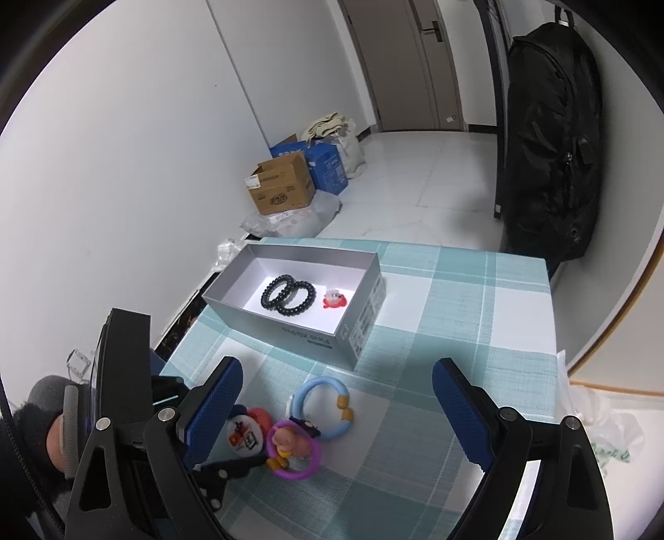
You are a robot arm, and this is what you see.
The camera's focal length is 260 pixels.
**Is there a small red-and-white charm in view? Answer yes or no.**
Yes.

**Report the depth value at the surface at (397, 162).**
Somewhere near 1533 mm.

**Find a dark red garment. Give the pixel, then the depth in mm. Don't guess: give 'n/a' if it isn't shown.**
n/a

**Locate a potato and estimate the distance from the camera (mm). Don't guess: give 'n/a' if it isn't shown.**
n/a

